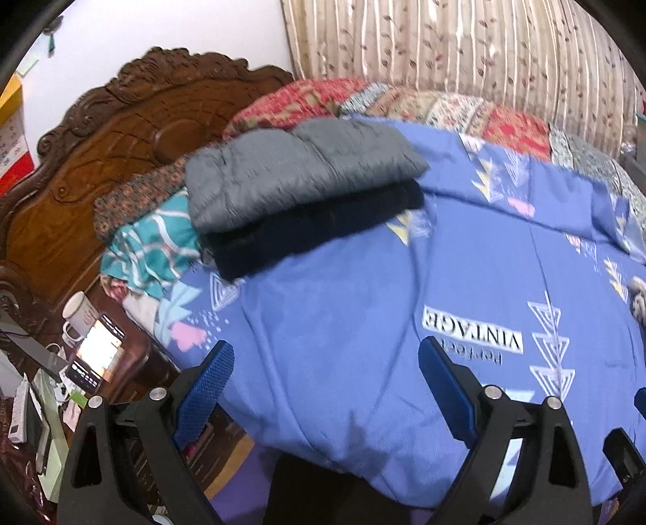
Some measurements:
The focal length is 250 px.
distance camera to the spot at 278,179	38.1 centimetres
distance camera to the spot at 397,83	98.9 centimetres
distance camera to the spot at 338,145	43.3 centimetres
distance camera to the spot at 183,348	34.6 centimetres
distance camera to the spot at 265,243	42.2 centimetres
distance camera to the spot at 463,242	42.4 centimetres
